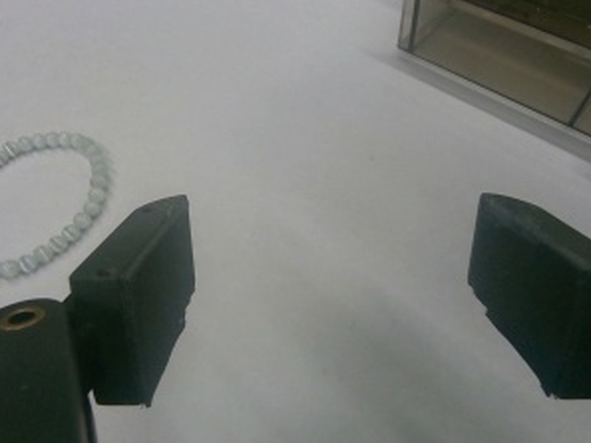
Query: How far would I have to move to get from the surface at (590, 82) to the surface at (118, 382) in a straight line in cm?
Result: 17
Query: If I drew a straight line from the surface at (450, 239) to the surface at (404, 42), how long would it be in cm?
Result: 9
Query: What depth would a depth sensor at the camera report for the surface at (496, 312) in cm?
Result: 9
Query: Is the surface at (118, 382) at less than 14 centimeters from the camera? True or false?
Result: True.
